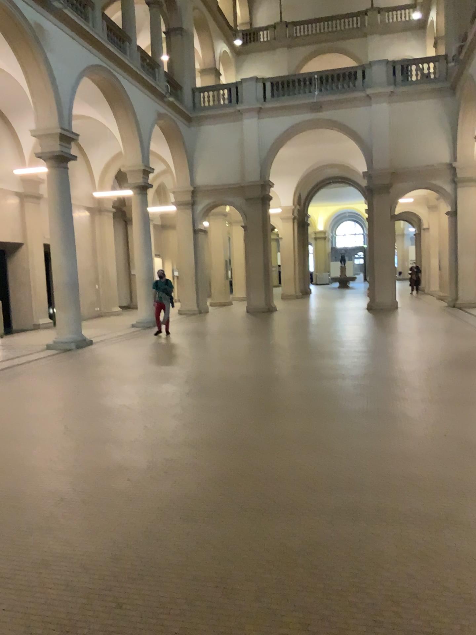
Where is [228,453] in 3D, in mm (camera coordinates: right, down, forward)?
(-74, 1197, 4414)

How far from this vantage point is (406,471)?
389 centimetres

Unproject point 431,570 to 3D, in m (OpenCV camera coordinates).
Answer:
(0.97, 1.30, 2.64)

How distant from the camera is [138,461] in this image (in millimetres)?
4336

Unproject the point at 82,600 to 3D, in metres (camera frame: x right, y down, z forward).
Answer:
(-0.74, 1.39, 2.53)

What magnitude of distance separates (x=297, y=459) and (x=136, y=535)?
1.57 m

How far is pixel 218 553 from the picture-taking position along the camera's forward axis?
2879 millimetres

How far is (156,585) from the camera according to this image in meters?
2.62

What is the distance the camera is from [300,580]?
2604 mm

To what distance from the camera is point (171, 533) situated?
10.2 feet

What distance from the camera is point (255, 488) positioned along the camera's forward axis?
370 centimetres

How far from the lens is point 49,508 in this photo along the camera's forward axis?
3531 millimetres

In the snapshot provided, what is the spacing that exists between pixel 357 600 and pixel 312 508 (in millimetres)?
927

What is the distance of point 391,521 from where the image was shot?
3.16 meters
